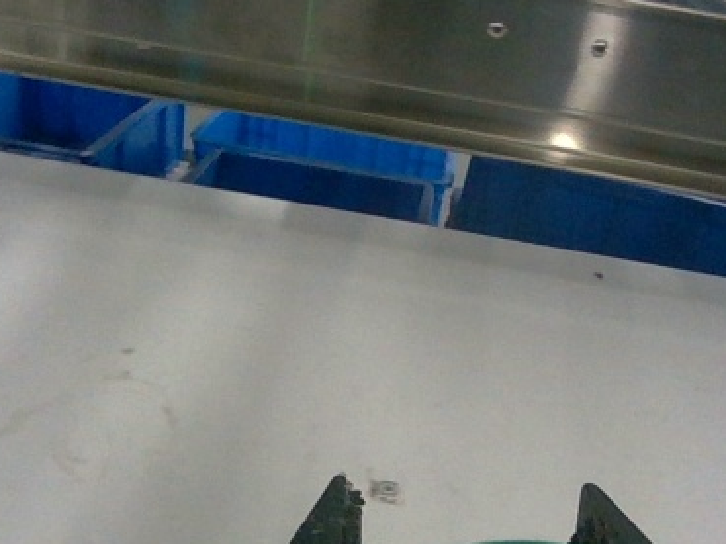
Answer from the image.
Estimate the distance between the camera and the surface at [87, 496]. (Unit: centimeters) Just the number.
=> 35.1
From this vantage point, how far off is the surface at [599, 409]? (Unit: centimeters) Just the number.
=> 42.9
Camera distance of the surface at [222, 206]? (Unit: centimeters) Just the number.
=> 56.1
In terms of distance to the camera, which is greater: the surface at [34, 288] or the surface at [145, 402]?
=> surface at [34, 288]
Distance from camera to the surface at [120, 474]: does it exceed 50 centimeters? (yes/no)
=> No
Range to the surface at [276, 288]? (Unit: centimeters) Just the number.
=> 48.9
